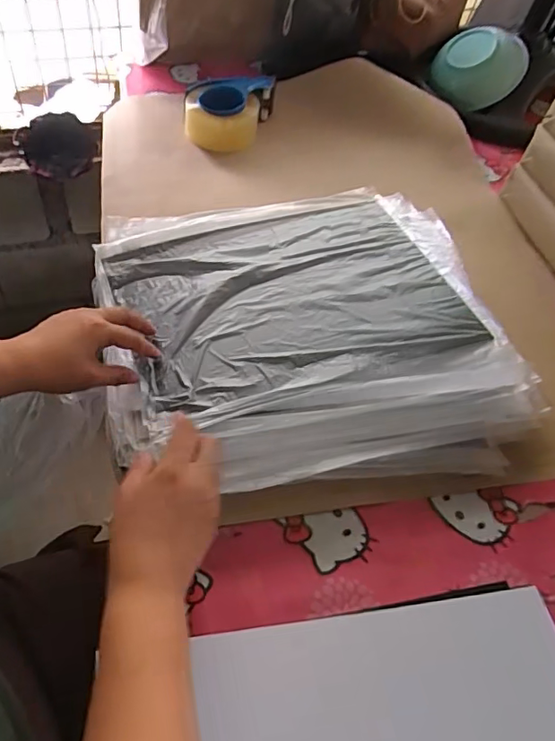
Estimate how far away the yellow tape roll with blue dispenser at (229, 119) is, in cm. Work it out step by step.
Endpoints: (184, 112), (271, 112)
Real size ≈ 14.5 cm
Apparent size = 271 - 184 = 87 px
Focal length ≈ 520 px
Distance = focal length × real size / apparent size = 520 × 14.5 / 87 = 86.7 cm
